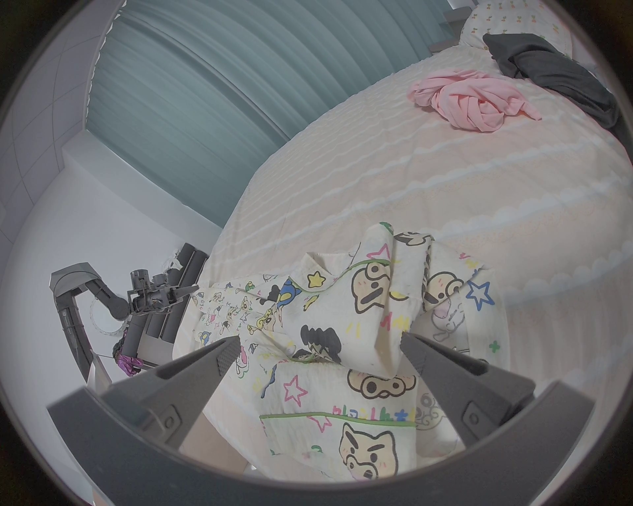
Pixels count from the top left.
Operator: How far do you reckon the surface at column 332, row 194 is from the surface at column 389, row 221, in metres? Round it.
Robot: Around 0.15 m.
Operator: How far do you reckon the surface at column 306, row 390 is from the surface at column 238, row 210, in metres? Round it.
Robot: Around 0.95 m.
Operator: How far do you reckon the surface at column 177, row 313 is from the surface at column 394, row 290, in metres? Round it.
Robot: Around 2.27 m.
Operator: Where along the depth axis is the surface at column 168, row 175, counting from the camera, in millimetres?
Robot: Around 1487 mm.
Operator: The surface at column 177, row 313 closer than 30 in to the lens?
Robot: No.
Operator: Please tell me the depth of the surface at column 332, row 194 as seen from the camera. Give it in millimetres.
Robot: Around 323 mm.
